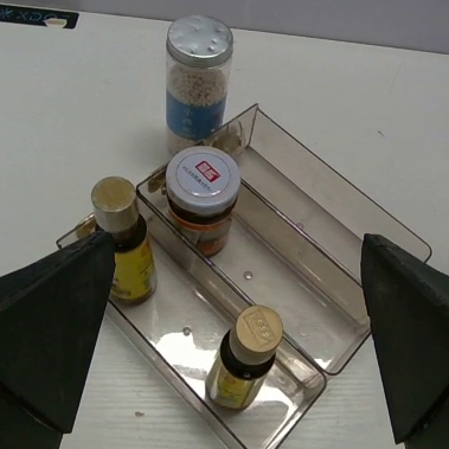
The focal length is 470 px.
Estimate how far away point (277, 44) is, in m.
0.641
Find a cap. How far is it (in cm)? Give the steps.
Location: (198, 39)
Endpoints: (167, 41), (232, 41)
Size in pixels = 232 - 167 = 65 px
Physical size ~ 5.6 cm
Distance = focal length * physical size / size in pixels = 470 * 5.6 / 65 = 40.5 cm
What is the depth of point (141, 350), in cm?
39.3
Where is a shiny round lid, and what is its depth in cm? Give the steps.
Location: (204, 181)
Endpoints: (166, 171), (238, 189)
Size in pixels = sqrt((238 - 166)**2 + (189 - 171)**2) = 74 px
Physical size ~ 6.1 cm
Distance = focal length * physical size / size in pixels = 470 * 6.1 / 74 = 38.7 cm
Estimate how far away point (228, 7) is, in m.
0.620
